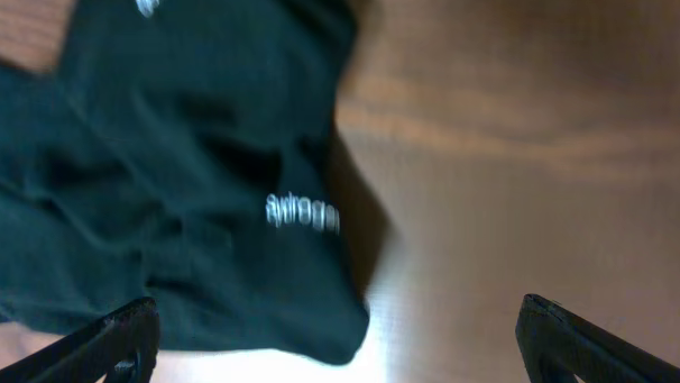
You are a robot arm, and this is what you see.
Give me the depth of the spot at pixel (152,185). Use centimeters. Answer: Around 25.3 centimeters.
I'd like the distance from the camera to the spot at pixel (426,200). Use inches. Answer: Its depth is about 10.0 inches.
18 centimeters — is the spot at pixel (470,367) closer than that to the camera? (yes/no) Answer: no
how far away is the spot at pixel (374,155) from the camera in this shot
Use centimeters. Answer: Roughly 25.5 centimeters.
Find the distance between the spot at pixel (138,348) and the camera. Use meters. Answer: 0.087 meters or so.
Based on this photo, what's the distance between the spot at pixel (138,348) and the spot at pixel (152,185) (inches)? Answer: The distance is about 7.5 inches.
